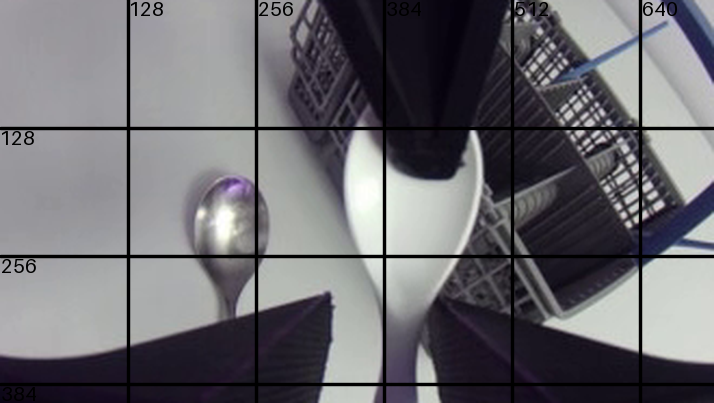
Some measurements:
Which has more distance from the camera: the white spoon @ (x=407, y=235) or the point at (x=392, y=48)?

The white spoon @ (x=407, y=235)

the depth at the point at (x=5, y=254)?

22.7 centimetres

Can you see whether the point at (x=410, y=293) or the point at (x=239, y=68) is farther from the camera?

The point at (x=239, y=68)

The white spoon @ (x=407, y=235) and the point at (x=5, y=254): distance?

24.3 centimetres

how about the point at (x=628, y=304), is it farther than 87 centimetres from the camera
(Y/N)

N

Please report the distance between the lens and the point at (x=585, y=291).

21.8 centimetres

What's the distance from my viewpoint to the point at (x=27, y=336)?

21.4 centimetres

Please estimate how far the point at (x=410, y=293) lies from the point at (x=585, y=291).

15.1 centimetres

